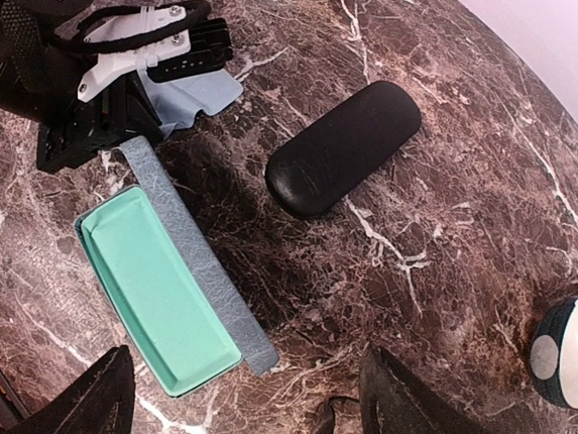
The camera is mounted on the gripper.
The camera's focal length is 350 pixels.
1. Check: the pale blue cleaning cloth @ (178, 100) lies to the left of the end effector? (yes/no)
Yes.
2. Along the gripper frame's vertical axis, how far is the pale blue cleaning cloth @ (178, 100) from where the gripper points? (Unit: cm) Digits only. Count down as positive.
-3.3
3. How much more forward travel do the fingers need to be level with the pale blue cleaning cloth @ (178, 100)? (Unit: cm) Digits only.
24.3
